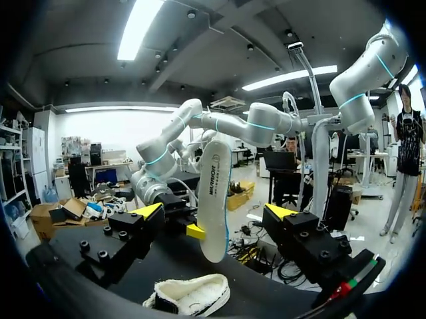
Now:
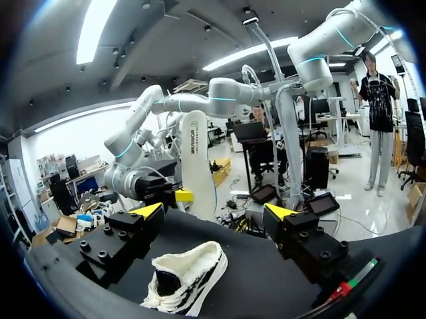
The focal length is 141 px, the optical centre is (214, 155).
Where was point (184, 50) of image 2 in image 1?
[225, 66]
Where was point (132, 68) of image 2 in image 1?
[172, 75]
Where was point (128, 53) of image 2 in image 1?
[170, 59]
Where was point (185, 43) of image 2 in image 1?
[227, 59]
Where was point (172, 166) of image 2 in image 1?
[195, 180]
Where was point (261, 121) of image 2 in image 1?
[293, 151]
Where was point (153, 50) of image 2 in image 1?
[195, 61]
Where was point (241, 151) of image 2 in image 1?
[267, 177]
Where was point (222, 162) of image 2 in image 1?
[246, 185]
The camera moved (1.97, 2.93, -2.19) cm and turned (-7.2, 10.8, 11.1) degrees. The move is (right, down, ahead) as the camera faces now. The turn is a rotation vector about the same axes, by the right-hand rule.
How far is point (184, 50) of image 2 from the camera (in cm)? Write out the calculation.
In image 1: (225, 66)
Lens distortion: too large to triangulate
Depth ≈ 314.9 cm
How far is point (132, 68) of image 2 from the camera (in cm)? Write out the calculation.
In image 1: (172, 75)
Lens distortion: too large to triangulate
Depth ≈ 310.4 cm
